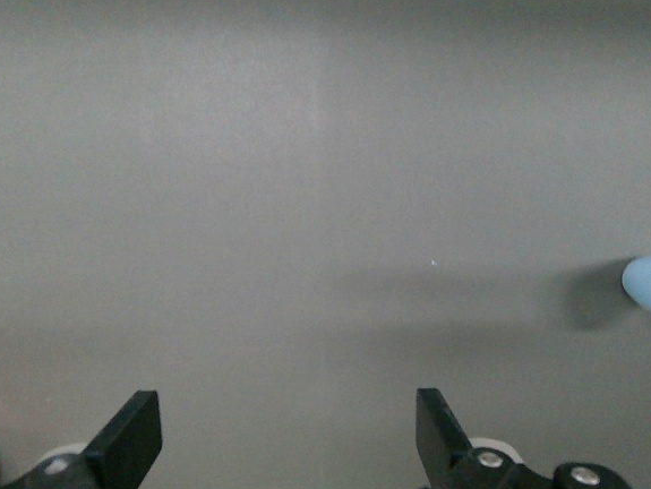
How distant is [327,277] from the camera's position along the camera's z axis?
0.551 meters

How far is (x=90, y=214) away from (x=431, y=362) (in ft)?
1.558

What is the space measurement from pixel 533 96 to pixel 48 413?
0.751 metres

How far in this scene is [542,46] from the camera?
1.643 feet

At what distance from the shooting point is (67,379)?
23.02 inches

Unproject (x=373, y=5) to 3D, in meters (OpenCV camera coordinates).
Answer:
(0.054, -0.271, 0.498)

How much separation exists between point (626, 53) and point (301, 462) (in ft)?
2.106

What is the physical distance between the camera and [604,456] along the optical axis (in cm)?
58.1

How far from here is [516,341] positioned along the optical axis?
559mm

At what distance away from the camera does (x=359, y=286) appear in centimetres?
55.2

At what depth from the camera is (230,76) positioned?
0.514m

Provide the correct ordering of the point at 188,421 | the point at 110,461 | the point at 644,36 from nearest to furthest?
the point at 110,461
the point at 644,36
the point at 188,421

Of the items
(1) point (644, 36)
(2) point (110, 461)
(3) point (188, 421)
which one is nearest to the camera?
(2) point (110, 461)

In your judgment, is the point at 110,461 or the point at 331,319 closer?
the point at 110,461

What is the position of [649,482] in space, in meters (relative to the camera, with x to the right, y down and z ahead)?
(0.432, 0.318, 0.585)

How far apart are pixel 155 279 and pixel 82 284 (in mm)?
99

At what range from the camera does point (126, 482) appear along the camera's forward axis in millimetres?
123

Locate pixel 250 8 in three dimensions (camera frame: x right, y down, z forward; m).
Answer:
(-0.086, -0.270, 0.502)

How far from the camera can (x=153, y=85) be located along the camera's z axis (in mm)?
518

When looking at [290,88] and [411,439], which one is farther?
[411,439]

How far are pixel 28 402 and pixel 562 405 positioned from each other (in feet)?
2.366

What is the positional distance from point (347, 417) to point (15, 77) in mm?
594

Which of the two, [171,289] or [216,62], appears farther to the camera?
[171,289]
